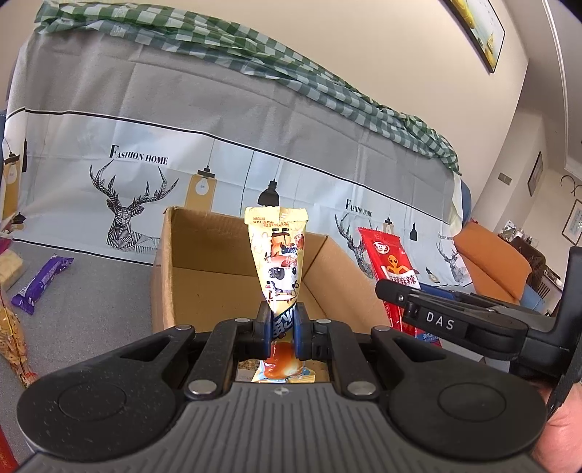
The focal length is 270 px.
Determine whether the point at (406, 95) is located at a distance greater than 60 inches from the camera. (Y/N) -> N
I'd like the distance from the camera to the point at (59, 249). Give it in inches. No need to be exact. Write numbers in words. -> thirteen inches
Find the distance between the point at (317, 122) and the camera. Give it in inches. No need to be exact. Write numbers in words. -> twenty-six inches
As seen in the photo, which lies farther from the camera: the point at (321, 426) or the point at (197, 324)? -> the point at (197, 324)
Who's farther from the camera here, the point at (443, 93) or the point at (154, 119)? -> the point at (443, 93)
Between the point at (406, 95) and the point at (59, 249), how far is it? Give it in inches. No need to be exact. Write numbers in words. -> forty-eight inches
